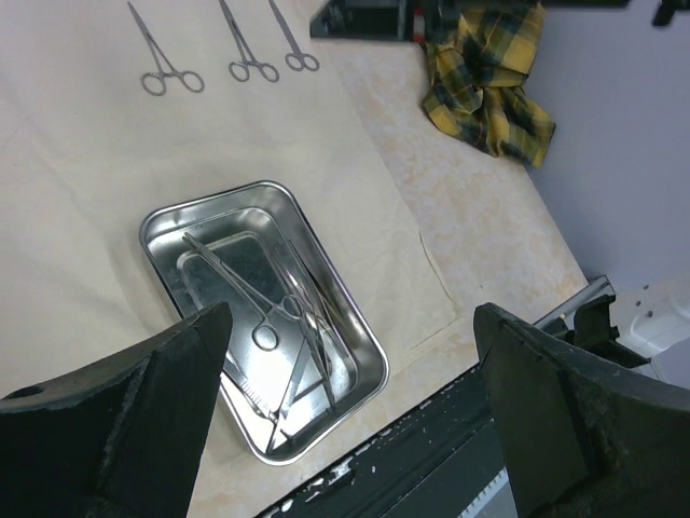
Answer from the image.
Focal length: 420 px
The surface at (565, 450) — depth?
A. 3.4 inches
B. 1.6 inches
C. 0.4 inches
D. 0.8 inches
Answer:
A.
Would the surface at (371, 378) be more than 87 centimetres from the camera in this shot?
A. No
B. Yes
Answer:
A.
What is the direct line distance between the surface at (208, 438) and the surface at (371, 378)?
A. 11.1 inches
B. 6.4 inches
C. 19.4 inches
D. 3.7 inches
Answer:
B.
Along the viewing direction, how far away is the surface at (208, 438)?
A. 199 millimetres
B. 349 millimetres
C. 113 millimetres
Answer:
B.
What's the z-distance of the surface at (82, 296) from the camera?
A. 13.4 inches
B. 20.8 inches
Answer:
A.
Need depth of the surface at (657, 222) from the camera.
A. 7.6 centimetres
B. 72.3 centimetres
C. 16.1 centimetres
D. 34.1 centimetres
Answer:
B.
